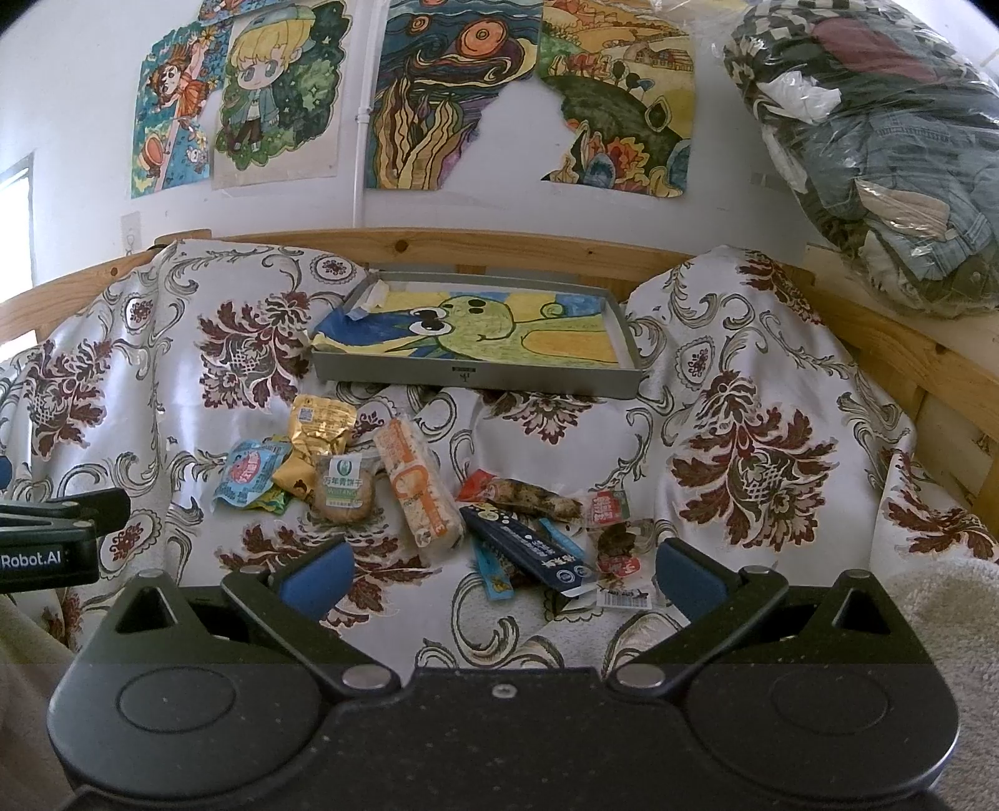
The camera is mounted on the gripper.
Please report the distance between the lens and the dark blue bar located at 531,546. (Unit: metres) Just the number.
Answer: 0.326
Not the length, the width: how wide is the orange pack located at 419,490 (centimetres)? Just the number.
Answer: 4.0
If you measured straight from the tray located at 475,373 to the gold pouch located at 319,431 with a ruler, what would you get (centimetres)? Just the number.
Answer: 16.6
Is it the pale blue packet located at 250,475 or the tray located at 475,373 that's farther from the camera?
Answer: tray
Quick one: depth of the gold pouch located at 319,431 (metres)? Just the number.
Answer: 0.407
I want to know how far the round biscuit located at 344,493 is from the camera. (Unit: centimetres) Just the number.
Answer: 36.7
